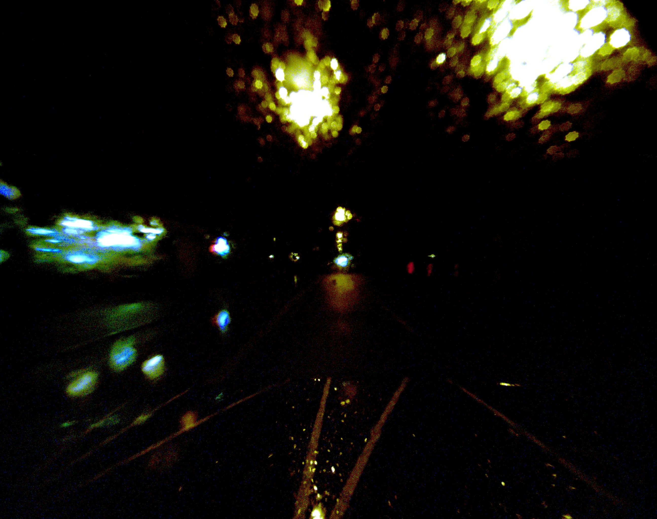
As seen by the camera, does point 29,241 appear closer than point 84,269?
Yes

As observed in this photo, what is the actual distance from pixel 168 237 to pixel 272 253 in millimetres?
24912

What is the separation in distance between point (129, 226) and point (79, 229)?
2.99 meters

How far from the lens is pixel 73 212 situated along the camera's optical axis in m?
8.19

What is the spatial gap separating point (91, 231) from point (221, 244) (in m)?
7.95

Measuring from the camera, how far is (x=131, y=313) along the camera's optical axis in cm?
733

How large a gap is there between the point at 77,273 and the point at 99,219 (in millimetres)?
3017

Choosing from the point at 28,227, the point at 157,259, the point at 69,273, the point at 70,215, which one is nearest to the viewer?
the point at 28,227

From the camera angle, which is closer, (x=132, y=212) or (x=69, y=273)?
(x=132, y=212)

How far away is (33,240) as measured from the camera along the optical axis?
6393 millimetres

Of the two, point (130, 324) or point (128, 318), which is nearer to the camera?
point (130, 324)

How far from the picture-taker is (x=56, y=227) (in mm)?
9256

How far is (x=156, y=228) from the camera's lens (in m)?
9.86

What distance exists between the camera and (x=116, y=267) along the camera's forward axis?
33.4 ft

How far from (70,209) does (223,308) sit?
6255mm

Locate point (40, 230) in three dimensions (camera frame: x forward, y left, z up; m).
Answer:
(6.48, 8.11, 0.88)

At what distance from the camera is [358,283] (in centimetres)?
1375

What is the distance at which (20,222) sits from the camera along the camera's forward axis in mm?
6100

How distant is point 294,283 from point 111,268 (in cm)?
975

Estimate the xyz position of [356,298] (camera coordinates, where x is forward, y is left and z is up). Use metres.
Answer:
(8.86, -1.02, -1.38)

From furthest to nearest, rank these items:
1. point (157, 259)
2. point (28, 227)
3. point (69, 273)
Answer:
1. point (157, 259)
2. point (69, 273)
3. point (28, 227)

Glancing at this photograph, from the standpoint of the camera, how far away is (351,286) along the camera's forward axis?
12.7m

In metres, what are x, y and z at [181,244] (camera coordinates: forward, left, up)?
(13.89, 8.91, 1.02)
